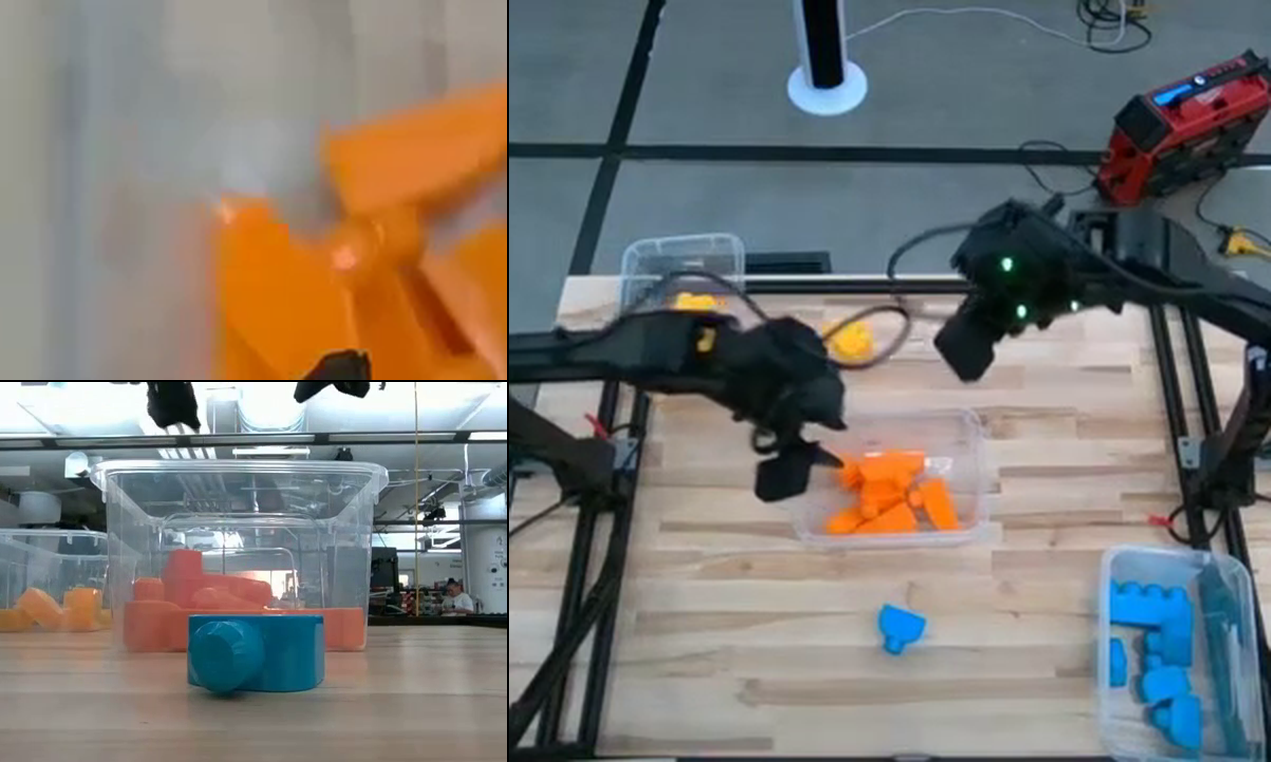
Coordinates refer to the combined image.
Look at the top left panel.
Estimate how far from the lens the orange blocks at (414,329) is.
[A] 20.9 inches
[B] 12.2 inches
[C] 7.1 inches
B
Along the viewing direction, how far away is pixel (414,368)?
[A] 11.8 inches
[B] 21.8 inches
A
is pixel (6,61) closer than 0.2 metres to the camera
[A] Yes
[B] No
B
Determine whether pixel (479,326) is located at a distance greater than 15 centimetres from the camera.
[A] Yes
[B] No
A
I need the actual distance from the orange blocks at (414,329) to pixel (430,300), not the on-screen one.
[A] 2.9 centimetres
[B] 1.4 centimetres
B
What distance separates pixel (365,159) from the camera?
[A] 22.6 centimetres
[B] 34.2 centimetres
B
